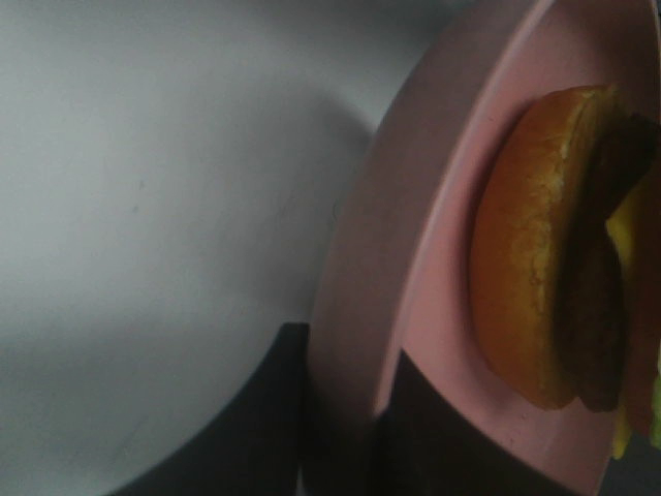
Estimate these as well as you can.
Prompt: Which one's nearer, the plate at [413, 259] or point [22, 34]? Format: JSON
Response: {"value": "plate at [413, 259]"}

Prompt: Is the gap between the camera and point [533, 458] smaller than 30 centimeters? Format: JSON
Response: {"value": true}

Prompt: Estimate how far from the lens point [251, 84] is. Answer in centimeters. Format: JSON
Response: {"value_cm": 22.1}

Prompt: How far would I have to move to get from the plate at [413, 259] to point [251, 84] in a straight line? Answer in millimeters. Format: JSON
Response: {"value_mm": 163}

